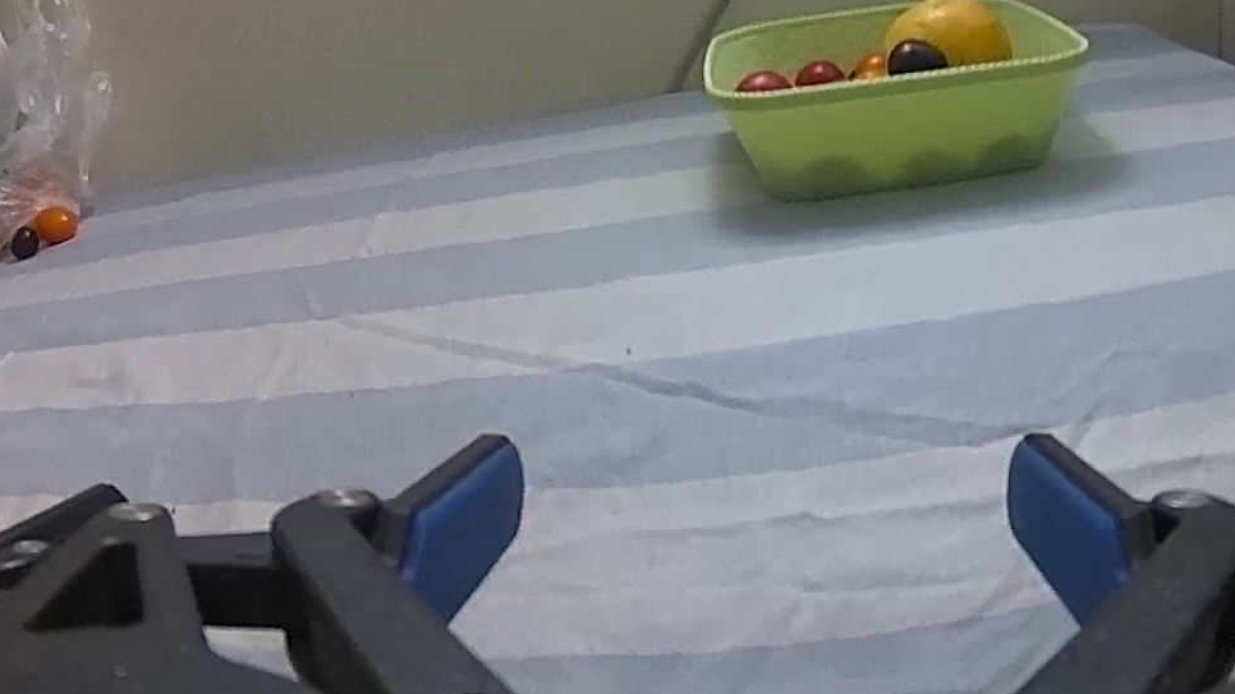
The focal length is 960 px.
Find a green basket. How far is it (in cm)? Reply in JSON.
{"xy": [900, 139], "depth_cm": 40.6}
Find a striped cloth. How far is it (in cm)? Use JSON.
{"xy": [656, 325], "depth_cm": 34.4}
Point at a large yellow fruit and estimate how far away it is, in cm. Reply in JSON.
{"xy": [951, 30], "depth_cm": 44.8}
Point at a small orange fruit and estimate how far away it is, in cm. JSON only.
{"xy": [56, 221], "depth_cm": 57.8}
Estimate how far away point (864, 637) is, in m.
0.206
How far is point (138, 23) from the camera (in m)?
0.632
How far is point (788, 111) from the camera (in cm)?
39.5
